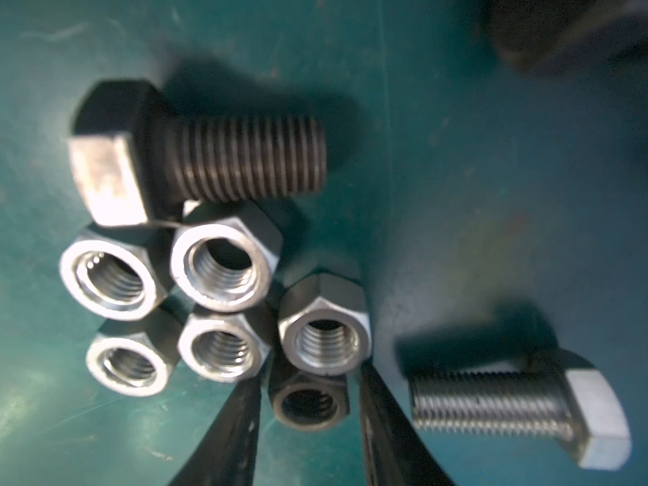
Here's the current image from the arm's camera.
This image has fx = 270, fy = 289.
Prompt: How far back from the lens is the surface at (456, 229)?
Response: 7.1 cm

Prompt: What distance is there between the surface at (304, 384) and the surface at (456, 229)?
Response: 5.6 cm

Prompt: distance from camera to the surface at (491, 97)?
Response: 5.8 cm

